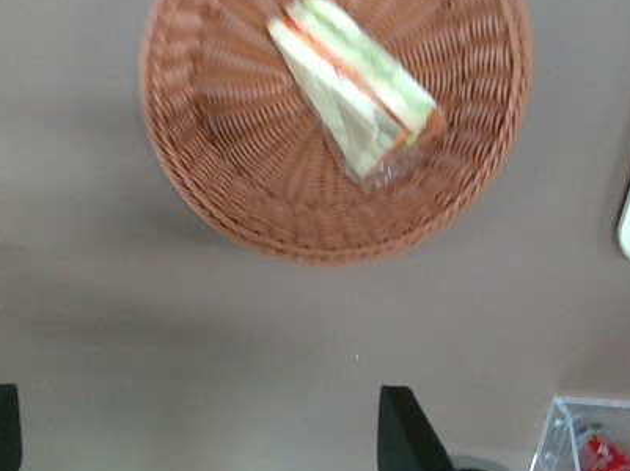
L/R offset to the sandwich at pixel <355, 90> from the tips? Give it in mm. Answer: Something like 85 millimetres right.
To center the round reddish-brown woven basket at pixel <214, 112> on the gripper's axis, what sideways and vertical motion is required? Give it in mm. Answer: The gripper should go 15 millimetres left and 67 millimetres up.
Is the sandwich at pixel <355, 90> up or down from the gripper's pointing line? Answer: In the gripper's frame, pointing straight at the sandwich at pixel <355, 90> requires the gripper to move up.
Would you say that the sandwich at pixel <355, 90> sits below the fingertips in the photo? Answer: No.
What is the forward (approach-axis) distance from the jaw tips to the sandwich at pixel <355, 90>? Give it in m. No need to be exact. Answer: I'd say 0.26 metres.
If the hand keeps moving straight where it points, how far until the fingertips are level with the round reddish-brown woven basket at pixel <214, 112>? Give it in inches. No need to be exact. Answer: About 14 inches, forward only.
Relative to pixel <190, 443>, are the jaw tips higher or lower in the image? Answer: In the image, the jaw tips appear higher than pixel <190, 443>.
